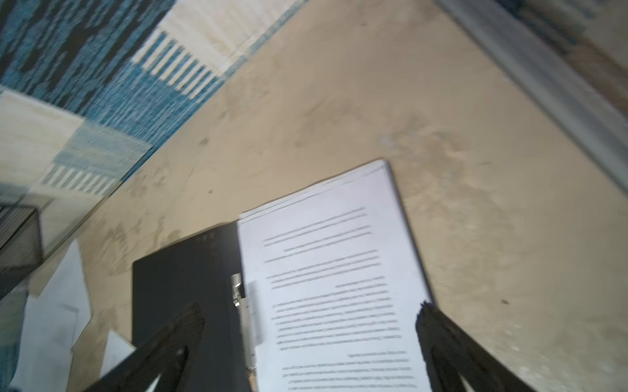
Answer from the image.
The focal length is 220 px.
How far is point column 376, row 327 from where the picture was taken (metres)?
0.223 m
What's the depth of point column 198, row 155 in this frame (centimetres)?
39.0 cm
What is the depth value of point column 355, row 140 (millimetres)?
267 mm
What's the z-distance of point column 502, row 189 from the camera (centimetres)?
20.0 cm
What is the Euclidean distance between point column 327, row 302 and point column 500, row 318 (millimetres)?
156 mm
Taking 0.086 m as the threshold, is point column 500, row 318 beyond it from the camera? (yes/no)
yes
